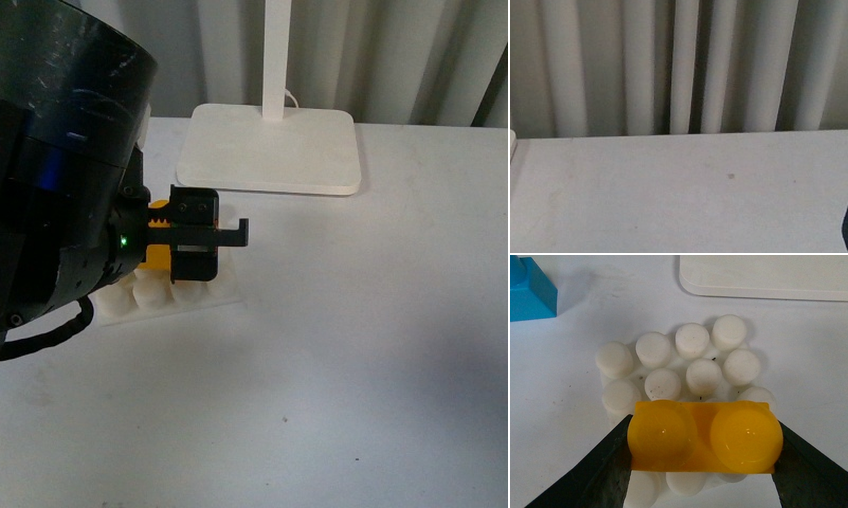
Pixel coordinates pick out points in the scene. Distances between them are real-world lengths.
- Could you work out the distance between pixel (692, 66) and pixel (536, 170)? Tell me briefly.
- 24.4 cm
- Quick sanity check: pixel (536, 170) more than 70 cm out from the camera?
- nope
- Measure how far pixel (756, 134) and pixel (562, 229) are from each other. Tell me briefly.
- I'd say 30.0 cm.
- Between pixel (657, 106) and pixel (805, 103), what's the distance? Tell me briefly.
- Straight line: 20.7 cm.
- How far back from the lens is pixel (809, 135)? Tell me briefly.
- Estimated at 61.8 cm.
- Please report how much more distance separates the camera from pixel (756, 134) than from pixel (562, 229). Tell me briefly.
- Roughly 17.1 cm farther from the camera.
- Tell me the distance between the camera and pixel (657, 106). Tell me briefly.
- Around 63.5 cm.
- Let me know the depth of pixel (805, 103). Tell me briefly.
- Looks like 63.4 cm.
